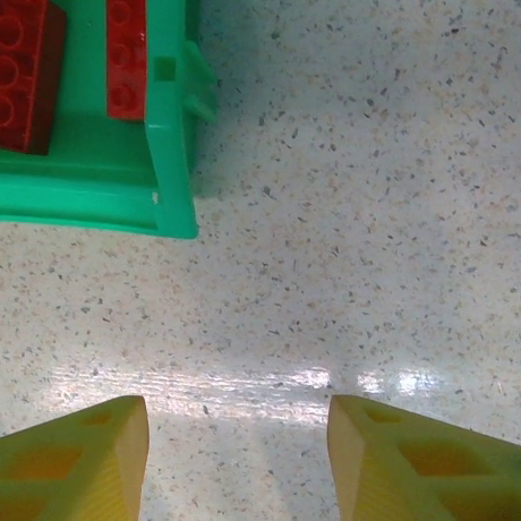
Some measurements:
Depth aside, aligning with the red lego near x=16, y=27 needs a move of 91 mm to the left and 76 mm up.
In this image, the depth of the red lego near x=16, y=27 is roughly 183 mm.
